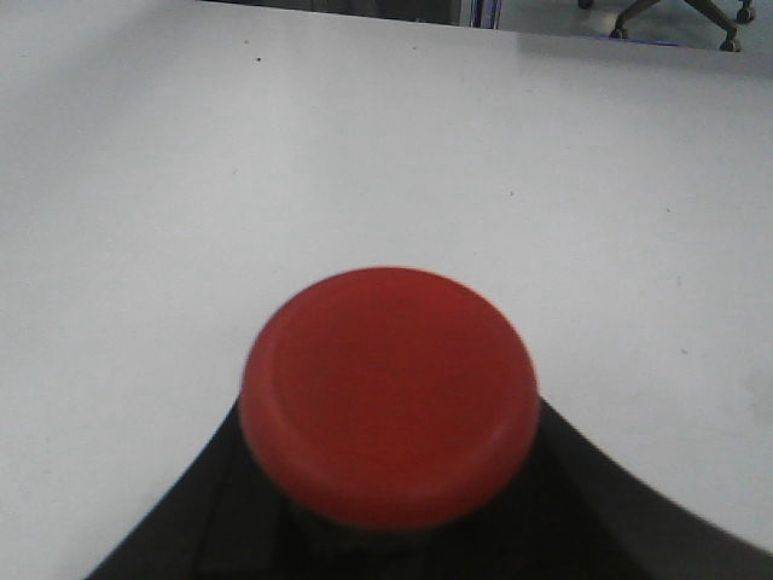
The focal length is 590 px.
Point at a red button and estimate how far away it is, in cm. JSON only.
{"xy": [390, 399], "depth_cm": 7.5}
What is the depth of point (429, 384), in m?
0.077
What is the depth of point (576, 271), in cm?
19.1
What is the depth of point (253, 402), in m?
0.074
